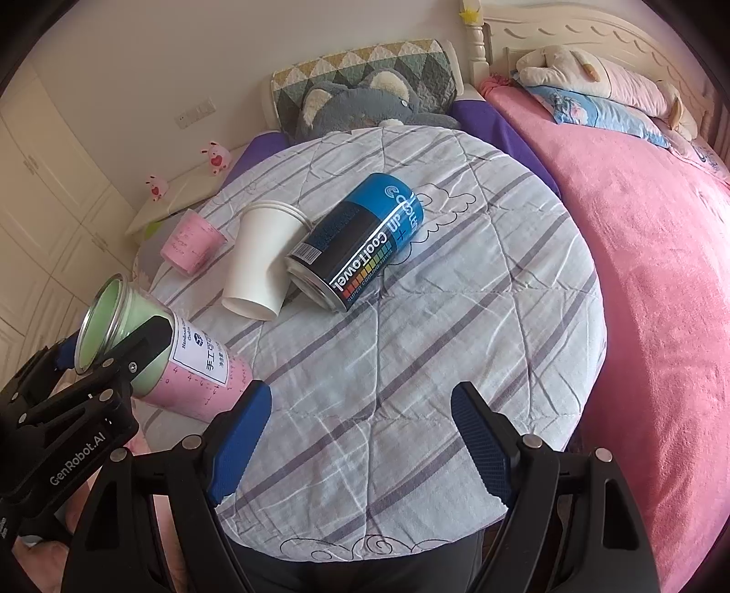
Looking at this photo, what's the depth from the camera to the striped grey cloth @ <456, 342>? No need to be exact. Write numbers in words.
Nineteen centimetres
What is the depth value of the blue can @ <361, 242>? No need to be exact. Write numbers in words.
Nineteen centimetres
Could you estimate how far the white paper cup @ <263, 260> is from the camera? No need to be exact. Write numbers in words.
Twenty-two centimetres
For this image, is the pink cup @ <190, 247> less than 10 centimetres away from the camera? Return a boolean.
False
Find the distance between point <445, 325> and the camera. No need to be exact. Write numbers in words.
Twenty centimetres
